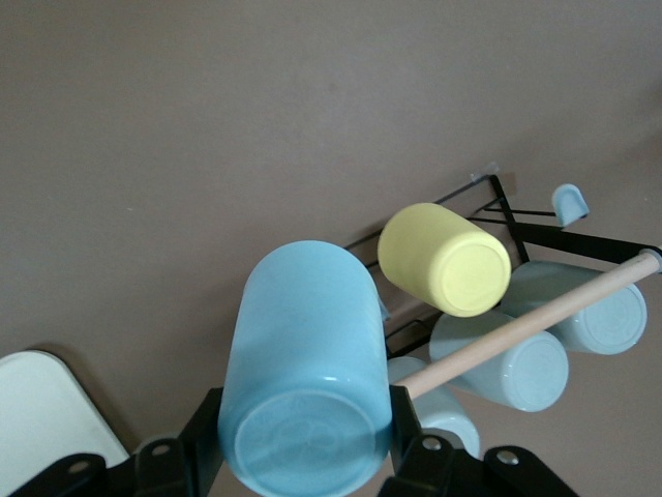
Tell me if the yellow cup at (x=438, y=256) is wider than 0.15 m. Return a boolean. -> False
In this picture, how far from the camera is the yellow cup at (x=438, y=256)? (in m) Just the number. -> 0.253
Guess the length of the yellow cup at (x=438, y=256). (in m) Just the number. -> 0.099
